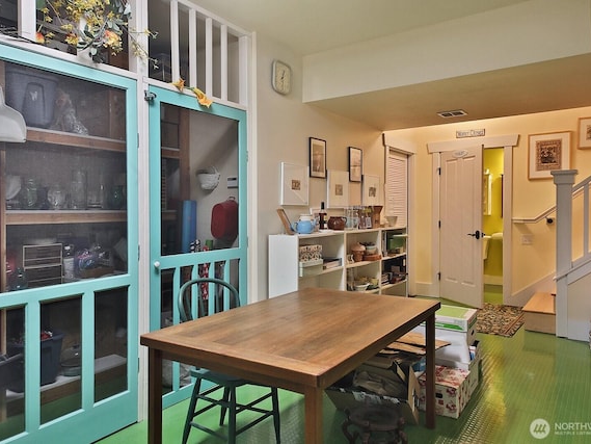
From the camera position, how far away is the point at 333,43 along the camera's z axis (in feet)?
12.0

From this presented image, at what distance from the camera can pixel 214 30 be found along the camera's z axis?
3254 millimetres

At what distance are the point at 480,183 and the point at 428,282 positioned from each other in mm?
1596

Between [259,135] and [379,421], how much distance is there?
2.24m

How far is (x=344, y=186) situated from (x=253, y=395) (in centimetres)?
245

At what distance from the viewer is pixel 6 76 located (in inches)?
79.3

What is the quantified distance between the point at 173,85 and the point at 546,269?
502 cm

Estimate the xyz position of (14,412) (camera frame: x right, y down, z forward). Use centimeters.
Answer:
(-137, 92, 208)

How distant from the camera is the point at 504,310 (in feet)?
17.8

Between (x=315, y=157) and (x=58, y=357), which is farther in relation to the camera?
(x=315, y=157)

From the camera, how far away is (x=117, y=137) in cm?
251

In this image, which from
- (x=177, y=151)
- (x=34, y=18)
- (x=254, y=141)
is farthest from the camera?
(x=254, y=141)

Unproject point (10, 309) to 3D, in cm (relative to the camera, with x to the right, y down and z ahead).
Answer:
(-136, 42, 204)

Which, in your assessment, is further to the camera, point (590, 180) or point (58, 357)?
point (590, 180)

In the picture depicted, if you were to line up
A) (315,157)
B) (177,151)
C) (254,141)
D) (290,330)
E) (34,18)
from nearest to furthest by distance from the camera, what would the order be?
(290,330), (34,18), (177,151), (254,141), (315,157)

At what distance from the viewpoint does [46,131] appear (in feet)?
7.21

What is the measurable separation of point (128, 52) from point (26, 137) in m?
0.81

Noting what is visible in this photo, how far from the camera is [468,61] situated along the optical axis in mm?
3206

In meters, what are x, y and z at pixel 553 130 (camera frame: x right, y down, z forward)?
(3.19, -1.13, 5.33)

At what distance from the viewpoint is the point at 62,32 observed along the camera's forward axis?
2.22m

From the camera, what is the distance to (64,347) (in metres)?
2.29

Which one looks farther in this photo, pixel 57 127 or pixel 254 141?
pixel 254 141

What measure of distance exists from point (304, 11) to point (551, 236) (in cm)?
427
